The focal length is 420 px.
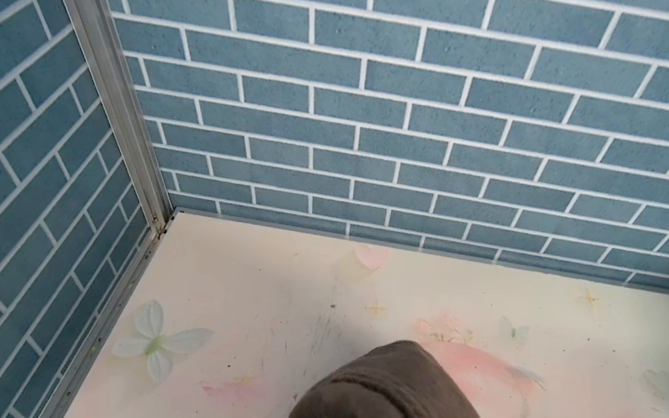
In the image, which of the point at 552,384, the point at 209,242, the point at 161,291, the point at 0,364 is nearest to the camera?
the point at 0,364

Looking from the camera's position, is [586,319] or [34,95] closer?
[34,95]

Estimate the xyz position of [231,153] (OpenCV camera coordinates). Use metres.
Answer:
(-0.147, -0.068, 0.626)

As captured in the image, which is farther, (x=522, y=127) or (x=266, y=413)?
(x=522, y=127)

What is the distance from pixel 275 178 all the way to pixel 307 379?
28.2cm

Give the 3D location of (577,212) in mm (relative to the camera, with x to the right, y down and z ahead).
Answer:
(347, 7, 587)

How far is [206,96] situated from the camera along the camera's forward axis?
1.886ft

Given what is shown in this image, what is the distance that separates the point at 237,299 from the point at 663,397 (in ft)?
1.917

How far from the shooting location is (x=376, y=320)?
559mm

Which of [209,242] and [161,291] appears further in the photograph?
[209,242]

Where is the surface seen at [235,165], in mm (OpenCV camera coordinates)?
(-144, -53, 638)

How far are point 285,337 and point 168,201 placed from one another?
309mm

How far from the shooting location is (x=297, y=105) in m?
0.560

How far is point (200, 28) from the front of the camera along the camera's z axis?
524 millimetres

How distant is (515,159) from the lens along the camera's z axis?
55.4 centimetres

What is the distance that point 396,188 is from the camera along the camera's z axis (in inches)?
24.17

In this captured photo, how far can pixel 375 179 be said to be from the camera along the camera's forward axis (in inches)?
24.01

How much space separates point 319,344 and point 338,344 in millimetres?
24

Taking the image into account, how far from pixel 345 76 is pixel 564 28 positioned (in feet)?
0.780

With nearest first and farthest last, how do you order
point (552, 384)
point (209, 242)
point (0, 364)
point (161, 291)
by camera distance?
point (0, 364) < point (552, 384) < point (161, 291) < point (209, 242)

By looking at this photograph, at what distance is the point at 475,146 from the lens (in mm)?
552

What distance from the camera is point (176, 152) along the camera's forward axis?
0.641 meters

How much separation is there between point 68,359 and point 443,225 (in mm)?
545
